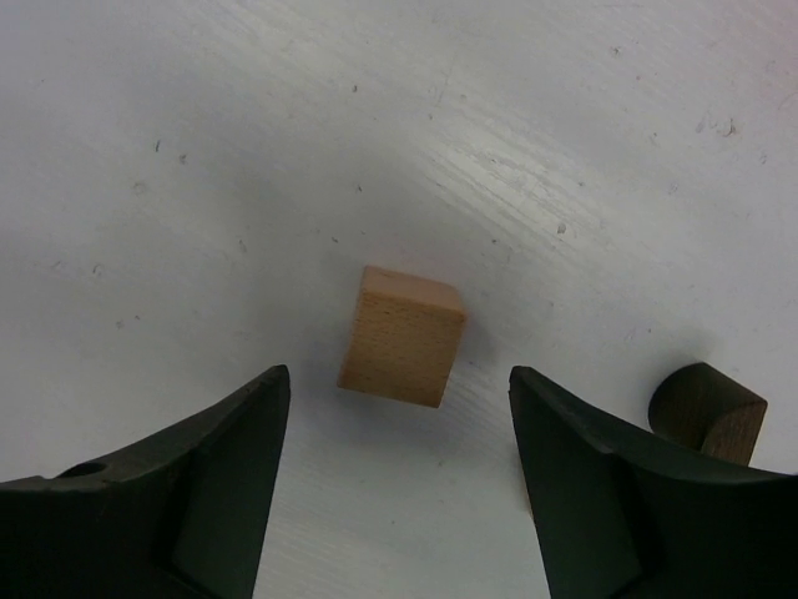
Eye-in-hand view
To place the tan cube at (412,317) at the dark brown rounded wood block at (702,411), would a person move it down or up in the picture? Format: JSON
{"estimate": "down"}

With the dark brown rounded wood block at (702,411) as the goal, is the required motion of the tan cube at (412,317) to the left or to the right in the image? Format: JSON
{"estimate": "right"}

